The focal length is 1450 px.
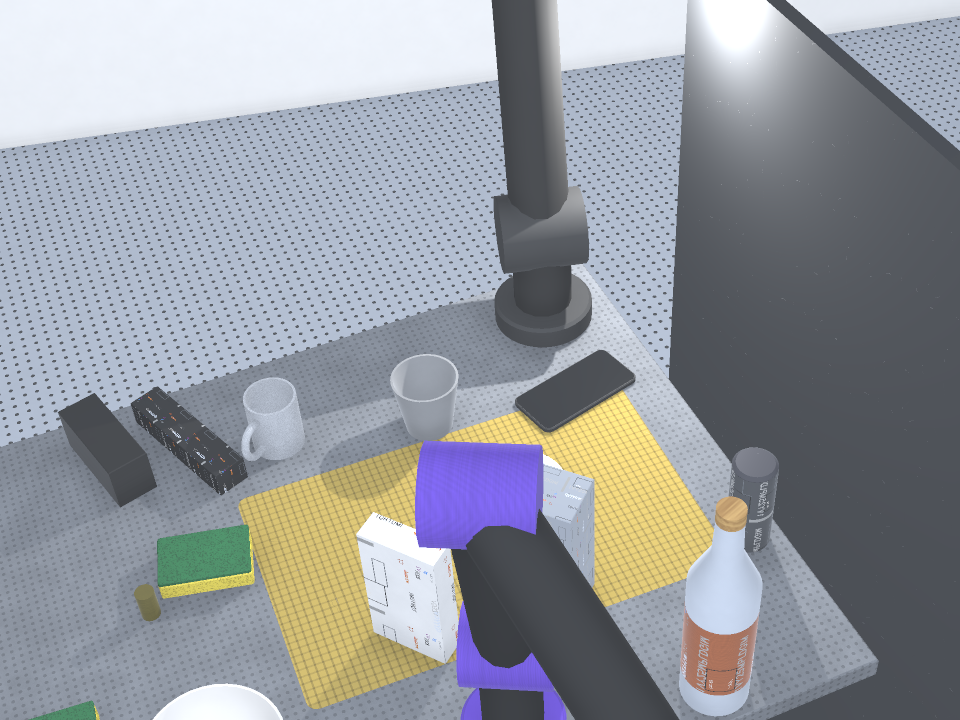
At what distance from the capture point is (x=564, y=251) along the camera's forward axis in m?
1.891

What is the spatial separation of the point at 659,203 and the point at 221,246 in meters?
1.111

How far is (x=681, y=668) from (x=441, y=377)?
0.521 metres

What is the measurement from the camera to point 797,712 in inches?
90.91

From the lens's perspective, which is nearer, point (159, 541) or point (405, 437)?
point (159, 541)

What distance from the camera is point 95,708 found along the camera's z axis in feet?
5.209

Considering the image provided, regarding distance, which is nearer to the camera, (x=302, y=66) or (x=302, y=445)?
(x=302, y=445)

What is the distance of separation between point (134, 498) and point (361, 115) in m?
2.359

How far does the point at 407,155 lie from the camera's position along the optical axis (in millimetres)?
3877

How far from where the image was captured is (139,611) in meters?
1.704

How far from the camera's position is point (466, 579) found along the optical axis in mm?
1232

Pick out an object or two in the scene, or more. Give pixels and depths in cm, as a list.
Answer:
- cup (426,385): 189.4 cm
- box (409,588): 155.8 cm

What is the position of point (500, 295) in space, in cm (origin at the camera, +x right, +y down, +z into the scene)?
(2.9, -9.0, 201.9)

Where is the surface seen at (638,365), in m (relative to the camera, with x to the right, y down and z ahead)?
(0.214, 0.007, 1.954)

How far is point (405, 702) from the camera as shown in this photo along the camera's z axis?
159.5 centimetres

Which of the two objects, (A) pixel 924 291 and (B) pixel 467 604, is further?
(A) pixel 924 291

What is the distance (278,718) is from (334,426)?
18.81 inches

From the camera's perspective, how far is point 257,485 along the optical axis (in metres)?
1.837
